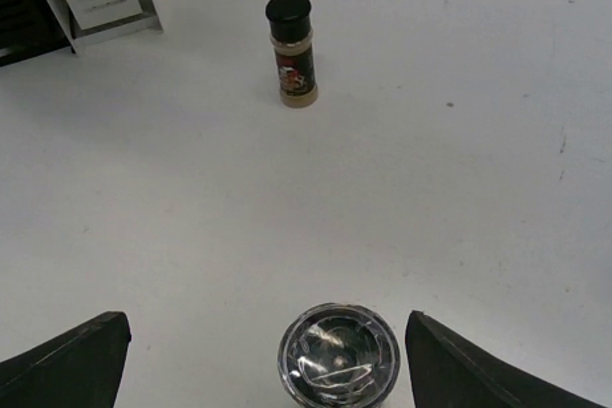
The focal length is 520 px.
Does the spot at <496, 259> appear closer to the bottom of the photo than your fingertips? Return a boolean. False
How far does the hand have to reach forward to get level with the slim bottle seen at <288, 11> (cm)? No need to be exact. 38
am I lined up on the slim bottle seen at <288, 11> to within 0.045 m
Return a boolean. False
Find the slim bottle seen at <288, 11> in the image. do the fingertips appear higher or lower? Lower
